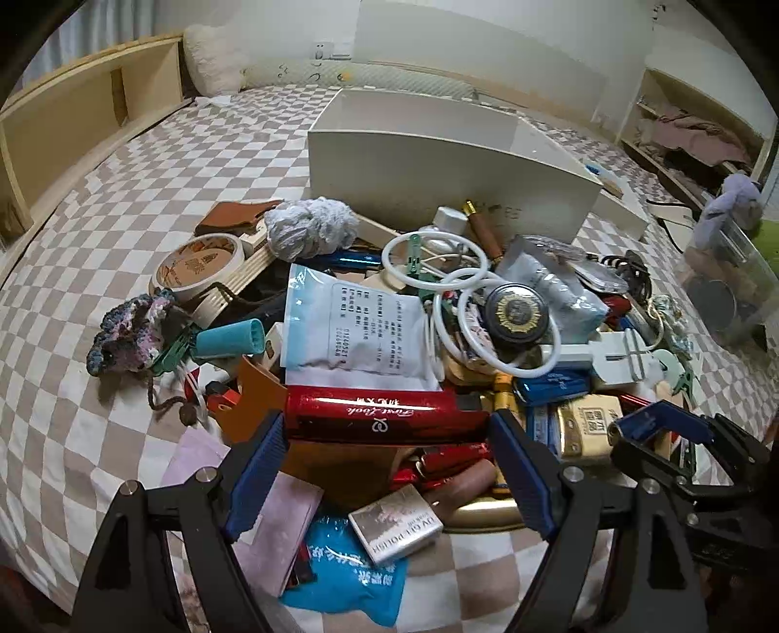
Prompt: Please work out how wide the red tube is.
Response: 19 mm

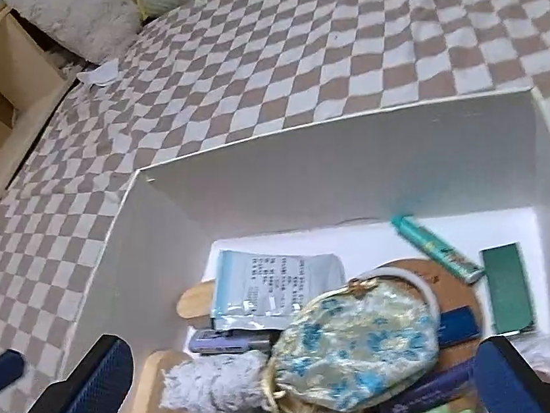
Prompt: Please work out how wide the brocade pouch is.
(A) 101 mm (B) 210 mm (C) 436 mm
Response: (A) 101 mm

